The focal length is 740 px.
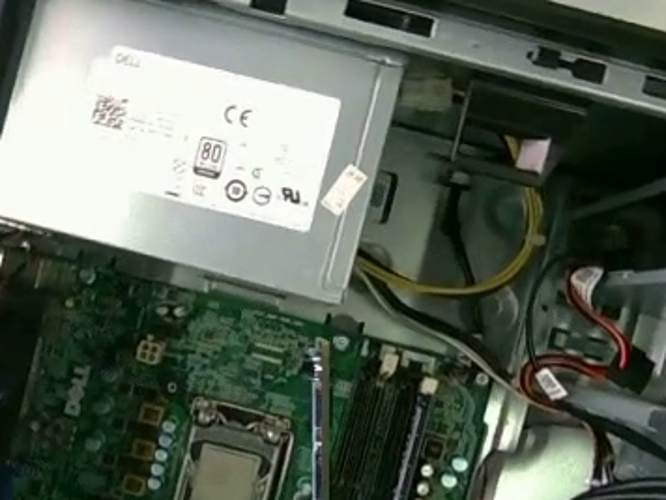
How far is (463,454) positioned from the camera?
1.204 feet

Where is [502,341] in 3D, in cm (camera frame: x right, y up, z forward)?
(8.6, -4.7, 38.3)

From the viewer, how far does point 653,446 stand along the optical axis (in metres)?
0.308

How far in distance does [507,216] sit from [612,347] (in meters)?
0.085

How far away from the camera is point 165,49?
0.766ft

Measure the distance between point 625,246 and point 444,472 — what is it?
5.40 inches

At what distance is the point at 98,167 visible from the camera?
9.05 inches

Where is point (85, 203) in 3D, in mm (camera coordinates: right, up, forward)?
(-78, 15, 229)

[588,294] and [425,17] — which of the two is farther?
[588,294]

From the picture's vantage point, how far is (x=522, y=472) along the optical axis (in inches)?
15.16

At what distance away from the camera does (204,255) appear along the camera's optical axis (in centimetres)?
23.0

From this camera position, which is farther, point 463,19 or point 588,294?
point 588,294

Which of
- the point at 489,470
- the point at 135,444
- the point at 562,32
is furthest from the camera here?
the point at 489,470

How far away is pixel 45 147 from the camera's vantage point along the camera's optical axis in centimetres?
23.0

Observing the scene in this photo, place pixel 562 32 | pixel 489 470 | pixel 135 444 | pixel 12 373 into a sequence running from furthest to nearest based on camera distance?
pixel 489 470 > pixel 135 444 > pixel 12 373 > pixel 562 32

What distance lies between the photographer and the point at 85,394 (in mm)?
361

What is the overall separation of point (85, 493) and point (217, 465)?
70 millimetres

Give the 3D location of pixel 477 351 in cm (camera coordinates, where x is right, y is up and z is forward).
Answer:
(7.1, -5.0, 36.9)

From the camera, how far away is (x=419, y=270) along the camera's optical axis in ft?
1.265

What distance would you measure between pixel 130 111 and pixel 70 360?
178mm

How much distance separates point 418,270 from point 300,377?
0.081 meters

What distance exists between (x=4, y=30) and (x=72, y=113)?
0.104 ft

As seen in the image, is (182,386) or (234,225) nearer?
(234,225)
